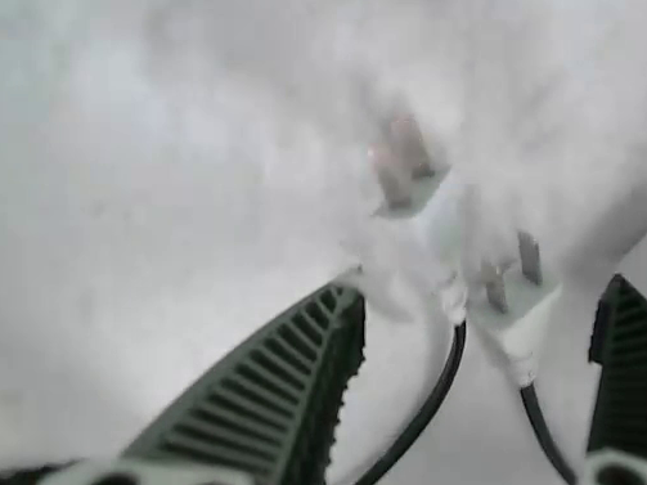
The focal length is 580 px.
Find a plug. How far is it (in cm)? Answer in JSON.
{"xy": [511, 315], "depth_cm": 16.7}
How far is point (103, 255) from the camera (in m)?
0.18
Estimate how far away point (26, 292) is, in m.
0.19
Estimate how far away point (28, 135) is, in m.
0.16
